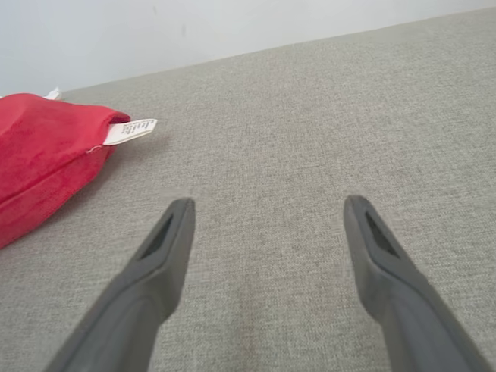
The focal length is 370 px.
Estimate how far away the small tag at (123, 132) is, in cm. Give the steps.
Real size ≈ 3.2 cm
Edges: (107, 135), (154, 127)
Size in pixels = √((154 − 107)² + (135 − 127)²) = 48 px
Distance from the camera = focal length × real size ÷ size in pixels = 370 × 3.2 ÷ 48 = 24.7 cm
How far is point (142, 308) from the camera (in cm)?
7.7
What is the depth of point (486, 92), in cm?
24.1
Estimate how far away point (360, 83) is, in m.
0.280
